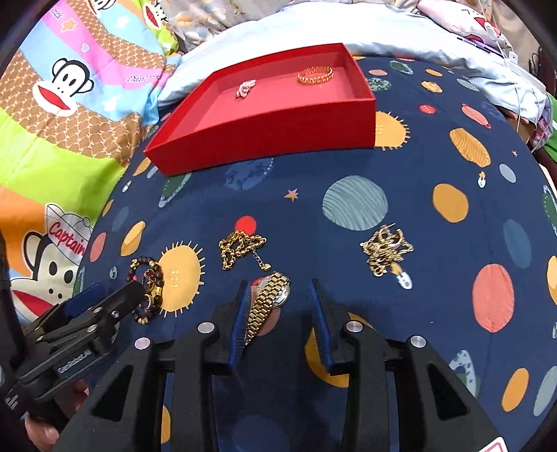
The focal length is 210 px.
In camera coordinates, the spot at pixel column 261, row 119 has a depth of 16 cm.
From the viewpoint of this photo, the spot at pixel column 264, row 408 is 10 cm away.
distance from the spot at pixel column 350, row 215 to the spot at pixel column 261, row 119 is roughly 10 cm
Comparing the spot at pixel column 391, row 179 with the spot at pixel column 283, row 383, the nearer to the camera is the spot at pixel column 283, row 383.
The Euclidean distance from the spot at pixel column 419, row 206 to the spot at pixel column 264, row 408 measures 18 cm.
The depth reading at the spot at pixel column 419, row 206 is 14 cm.
